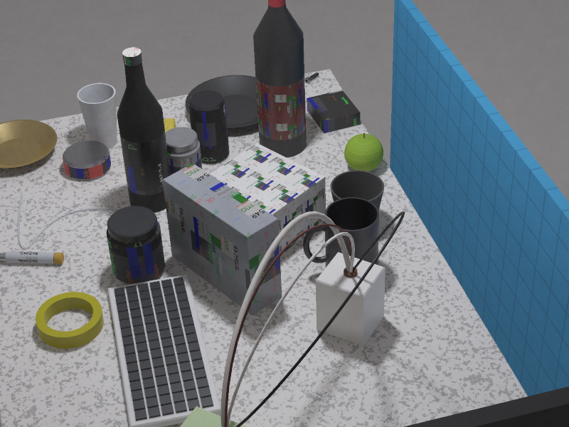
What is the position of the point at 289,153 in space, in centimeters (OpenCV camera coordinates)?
(0.9, -11.0, 214.0)

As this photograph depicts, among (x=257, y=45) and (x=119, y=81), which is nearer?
(x=257, y=45)

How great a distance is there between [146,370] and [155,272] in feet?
0.709

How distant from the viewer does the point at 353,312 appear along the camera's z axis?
67.79 inches

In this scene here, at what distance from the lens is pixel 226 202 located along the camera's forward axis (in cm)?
178.6

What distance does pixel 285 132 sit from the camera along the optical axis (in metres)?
2.109

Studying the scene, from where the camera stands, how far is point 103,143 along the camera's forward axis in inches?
85.60

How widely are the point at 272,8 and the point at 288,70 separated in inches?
4.40

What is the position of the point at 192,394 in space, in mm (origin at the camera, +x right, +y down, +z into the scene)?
(-132, 260, 1670)

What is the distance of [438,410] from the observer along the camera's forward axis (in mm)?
1652

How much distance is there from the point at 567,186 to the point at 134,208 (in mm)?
1819

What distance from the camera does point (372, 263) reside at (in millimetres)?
1447

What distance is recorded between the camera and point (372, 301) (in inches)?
68.26

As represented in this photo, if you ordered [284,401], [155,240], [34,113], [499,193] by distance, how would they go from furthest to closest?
[34,113], [499,193], [155,240], [284,401]

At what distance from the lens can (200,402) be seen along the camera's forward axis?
5.452 ft

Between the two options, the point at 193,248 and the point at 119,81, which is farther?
the point at 119,81

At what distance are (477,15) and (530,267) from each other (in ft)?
7.796
